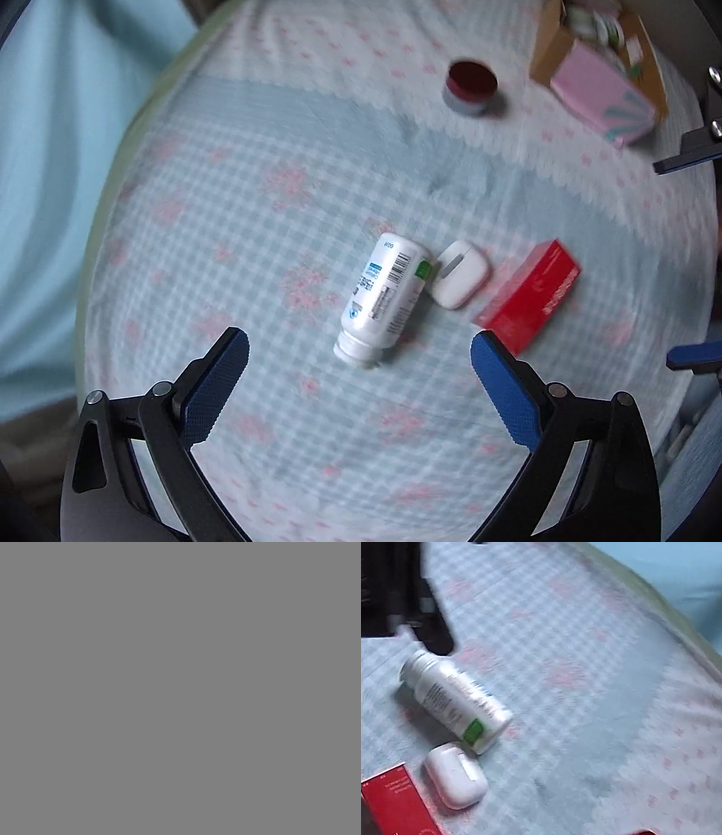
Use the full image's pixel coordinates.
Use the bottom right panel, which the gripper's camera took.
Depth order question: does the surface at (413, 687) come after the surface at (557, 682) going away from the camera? no
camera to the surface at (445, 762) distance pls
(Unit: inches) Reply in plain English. Roughly 10.2 in.
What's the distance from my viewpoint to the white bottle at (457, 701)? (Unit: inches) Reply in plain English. The depth is 10.8 in.
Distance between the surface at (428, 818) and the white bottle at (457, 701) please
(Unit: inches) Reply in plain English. Straight line: 4.1 in.
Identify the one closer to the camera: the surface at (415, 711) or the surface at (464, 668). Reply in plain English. I'd say the surface at (415, 711).
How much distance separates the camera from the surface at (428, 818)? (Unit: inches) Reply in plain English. Close to 8.2 in.
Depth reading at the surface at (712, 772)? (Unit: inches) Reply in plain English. The depth is 16.5 in.
